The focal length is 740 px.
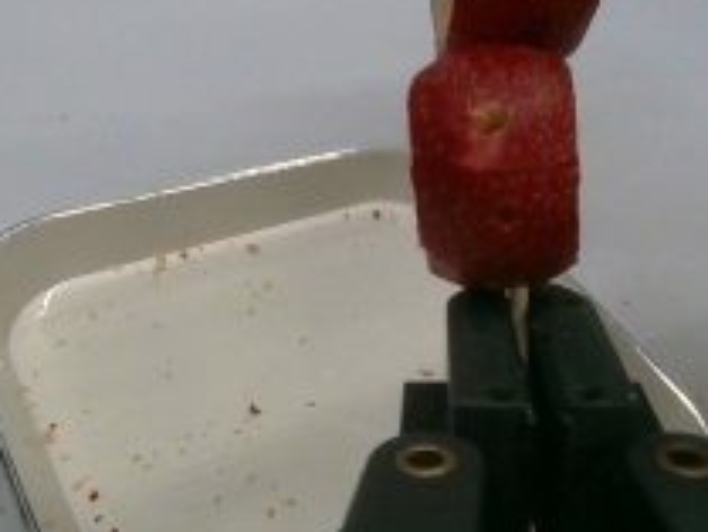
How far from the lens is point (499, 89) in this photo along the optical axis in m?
0.081

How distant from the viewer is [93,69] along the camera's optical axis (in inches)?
10.98

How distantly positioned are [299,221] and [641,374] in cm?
11.3

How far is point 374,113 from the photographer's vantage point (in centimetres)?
29.3

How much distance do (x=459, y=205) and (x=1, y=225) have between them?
0.173 meters

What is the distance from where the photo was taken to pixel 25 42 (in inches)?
11.17

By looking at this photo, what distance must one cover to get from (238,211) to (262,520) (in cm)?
9.4

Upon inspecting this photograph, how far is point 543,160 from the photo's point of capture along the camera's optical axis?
82mm

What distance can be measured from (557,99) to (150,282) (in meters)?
0.150

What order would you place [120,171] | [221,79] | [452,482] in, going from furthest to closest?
[221,79] > [120,171] > [452,482]

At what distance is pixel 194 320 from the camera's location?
20.0 cm

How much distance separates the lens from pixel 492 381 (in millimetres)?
78

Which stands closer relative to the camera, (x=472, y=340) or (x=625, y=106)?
(x=472, y=340)

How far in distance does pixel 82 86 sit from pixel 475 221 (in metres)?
0.223

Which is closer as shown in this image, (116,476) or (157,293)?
(116,476)

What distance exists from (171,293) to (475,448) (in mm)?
148

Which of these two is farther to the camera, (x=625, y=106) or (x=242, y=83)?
(x=625, y=106)

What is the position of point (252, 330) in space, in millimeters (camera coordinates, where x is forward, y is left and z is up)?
(201, 27, -17)

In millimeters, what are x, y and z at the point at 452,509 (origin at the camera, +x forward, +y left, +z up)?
(63, -9, -21)

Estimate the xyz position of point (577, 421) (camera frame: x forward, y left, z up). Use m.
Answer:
(0.072, -0.023, -0.016)

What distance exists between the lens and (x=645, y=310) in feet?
0.777

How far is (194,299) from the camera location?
20.5 cm

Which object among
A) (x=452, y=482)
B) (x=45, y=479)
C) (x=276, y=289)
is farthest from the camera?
(x=276, y=289)
